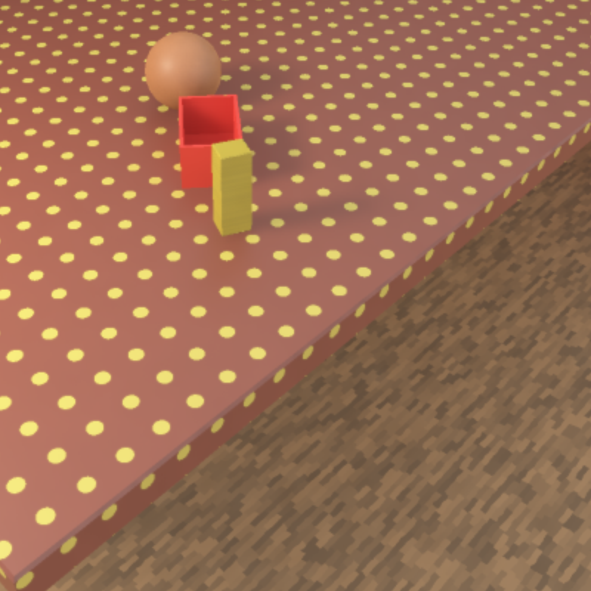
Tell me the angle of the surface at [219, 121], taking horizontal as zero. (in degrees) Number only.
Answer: 90
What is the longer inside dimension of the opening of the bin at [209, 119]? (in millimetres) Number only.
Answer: 72
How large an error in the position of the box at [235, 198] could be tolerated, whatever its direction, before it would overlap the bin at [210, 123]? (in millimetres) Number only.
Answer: 38
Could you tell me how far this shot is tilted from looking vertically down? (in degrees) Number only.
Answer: 47
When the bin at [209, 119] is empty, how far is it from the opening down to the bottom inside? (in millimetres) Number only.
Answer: 35
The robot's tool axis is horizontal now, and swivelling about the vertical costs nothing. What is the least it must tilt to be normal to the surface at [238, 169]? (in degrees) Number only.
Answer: 0
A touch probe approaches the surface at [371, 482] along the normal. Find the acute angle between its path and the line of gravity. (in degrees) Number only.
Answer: 0
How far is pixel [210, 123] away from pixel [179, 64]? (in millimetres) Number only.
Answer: 55
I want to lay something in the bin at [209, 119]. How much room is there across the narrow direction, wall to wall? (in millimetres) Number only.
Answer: 42
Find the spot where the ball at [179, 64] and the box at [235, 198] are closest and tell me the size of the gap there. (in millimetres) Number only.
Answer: 138
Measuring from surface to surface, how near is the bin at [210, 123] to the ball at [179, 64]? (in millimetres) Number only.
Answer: 18
